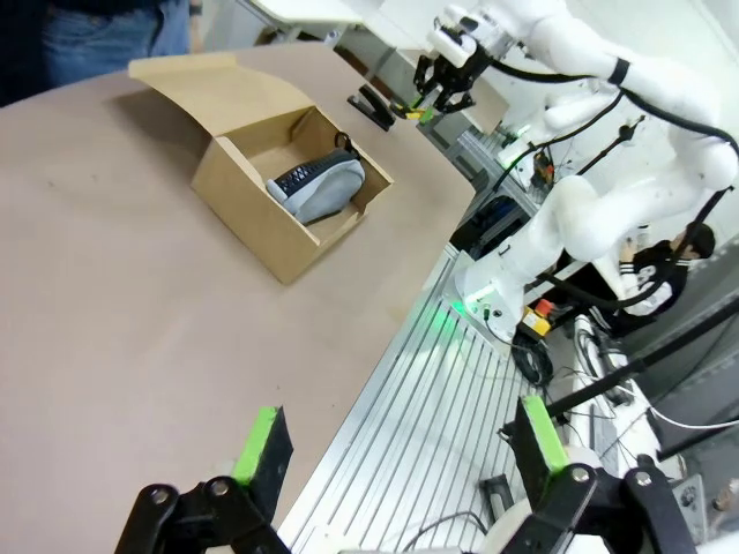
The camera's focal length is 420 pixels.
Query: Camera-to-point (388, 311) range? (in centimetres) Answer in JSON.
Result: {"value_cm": 60.8}
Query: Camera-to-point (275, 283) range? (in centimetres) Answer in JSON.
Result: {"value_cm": 50.8}
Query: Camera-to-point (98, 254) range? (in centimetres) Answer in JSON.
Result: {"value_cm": 37.5}
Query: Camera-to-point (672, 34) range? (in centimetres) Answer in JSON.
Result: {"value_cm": 215.5}
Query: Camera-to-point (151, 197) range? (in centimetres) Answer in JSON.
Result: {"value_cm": 45.3}
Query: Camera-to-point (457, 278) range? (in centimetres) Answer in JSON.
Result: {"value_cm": 100.2}
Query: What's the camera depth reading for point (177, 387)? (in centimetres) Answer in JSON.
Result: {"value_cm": 36.5}
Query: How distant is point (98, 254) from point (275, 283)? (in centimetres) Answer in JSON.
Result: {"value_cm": 21.6}
